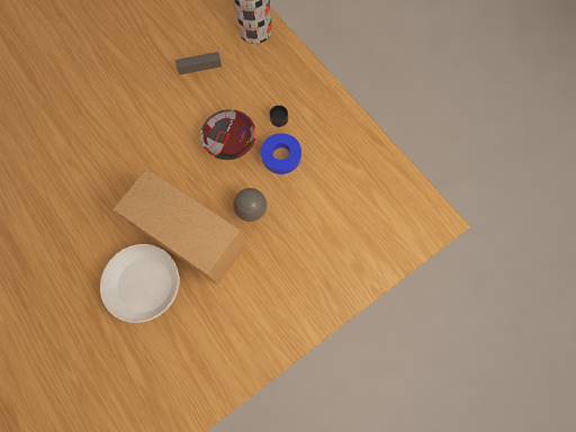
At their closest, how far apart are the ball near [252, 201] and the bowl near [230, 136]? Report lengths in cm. 6.2 cm
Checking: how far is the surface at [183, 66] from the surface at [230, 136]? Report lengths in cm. 16.7 cm
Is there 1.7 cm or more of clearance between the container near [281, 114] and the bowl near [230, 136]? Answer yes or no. Yes
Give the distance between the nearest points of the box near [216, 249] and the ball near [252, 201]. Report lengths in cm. 2.7 cm
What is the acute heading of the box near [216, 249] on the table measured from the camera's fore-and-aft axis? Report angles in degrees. 51 deg
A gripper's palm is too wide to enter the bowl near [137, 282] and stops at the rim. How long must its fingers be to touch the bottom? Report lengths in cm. 2.5 cm
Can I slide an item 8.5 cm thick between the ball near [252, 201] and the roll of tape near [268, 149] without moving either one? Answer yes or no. No
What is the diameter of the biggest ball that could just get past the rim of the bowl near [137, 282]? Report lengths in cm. 12.2 cm
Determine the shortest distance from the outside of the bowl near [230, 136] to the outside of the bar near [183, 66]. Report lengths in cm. 11.2 cm
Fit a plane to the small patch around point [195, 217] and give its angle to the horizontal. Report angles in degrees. 0 deg
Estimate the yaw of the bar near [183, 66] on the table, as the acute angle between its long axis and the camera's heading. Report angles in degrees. 83 deg
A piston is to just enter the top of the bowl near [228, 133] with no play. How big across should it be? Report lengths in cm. 9.0 cm
